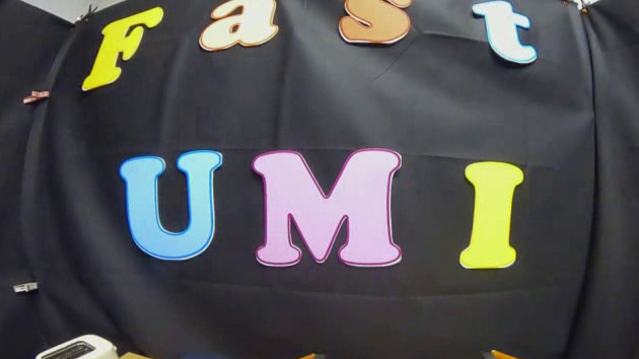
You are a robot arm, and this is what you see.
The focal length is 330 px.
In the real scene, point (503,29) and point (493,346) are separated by 108.4 cm, point to point.
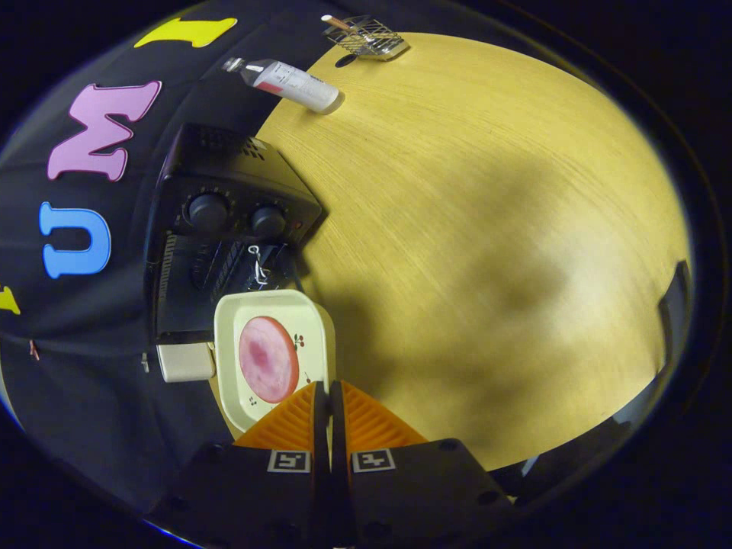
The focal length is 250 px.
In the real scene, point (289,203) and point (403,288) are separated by 14.9 cm, point to point.
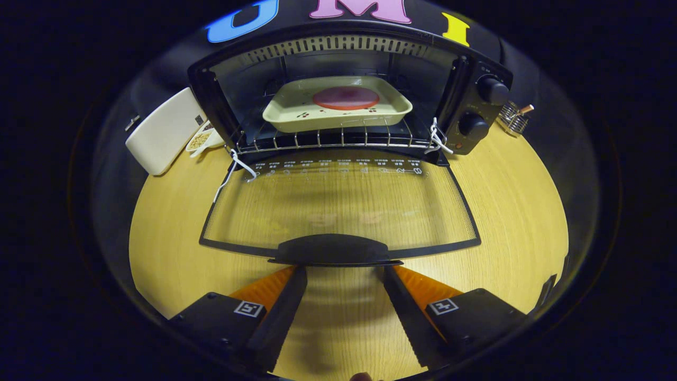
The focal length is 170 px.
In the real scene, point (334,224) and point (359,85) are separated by 21.7 cm, point to point.
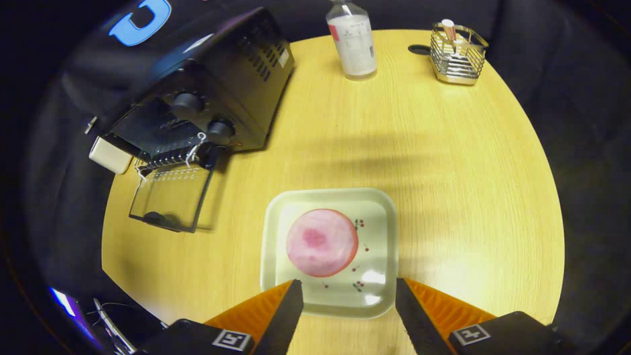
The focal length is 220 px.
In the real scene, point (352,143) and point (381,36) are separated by 36.0 cm, point to point.
